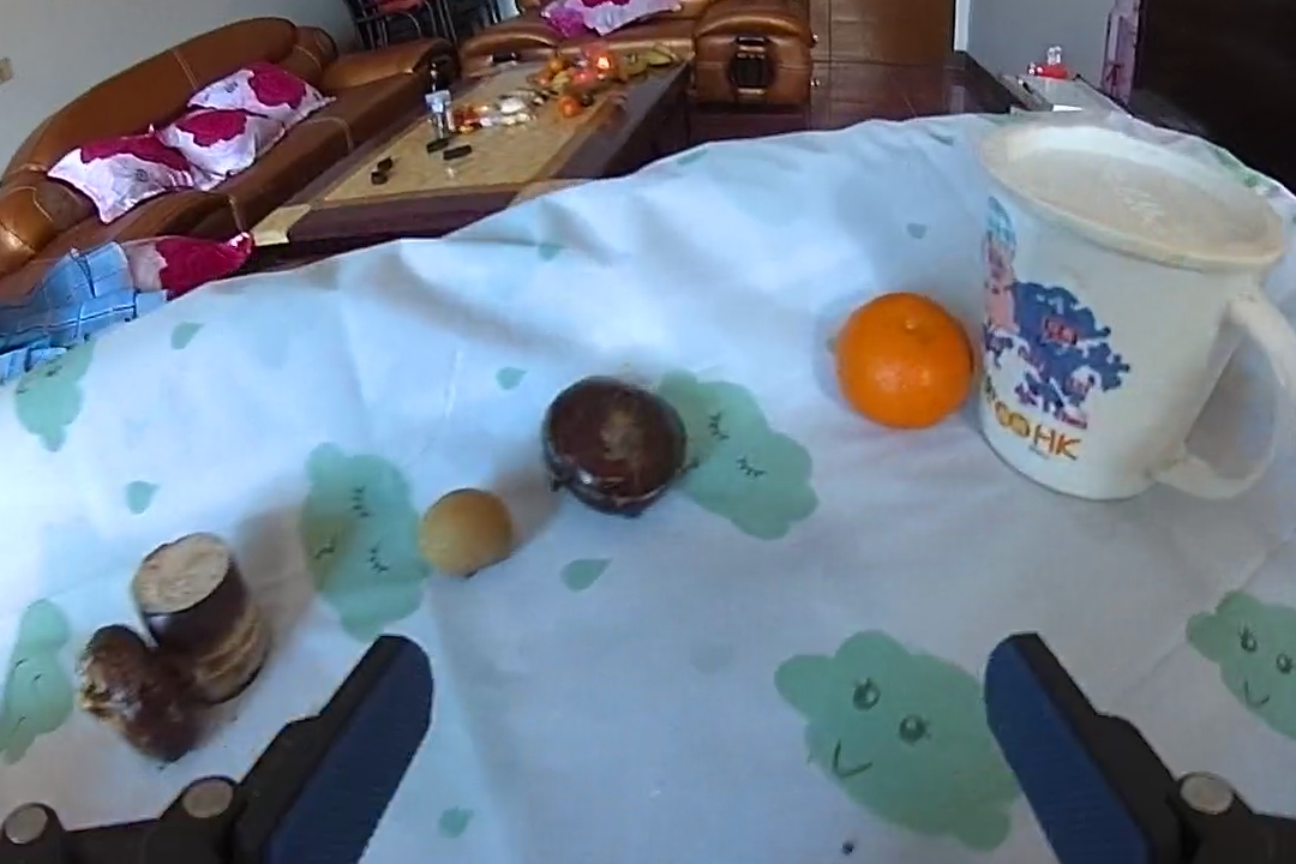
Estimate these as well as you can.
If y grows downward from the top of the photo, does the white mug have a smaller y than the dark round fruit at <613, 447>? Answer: yes
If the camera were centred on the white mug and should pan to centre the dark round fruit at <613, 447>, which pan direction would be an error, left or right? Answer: right
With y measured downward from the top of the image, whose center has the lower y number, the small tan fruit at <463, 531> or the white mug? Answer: the white mug
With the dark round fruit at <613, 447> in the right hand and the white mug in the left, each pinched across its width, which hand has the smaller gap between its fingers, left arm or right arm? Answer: right arm
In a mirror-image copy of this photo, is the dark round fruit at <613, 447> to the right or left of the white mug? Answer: right
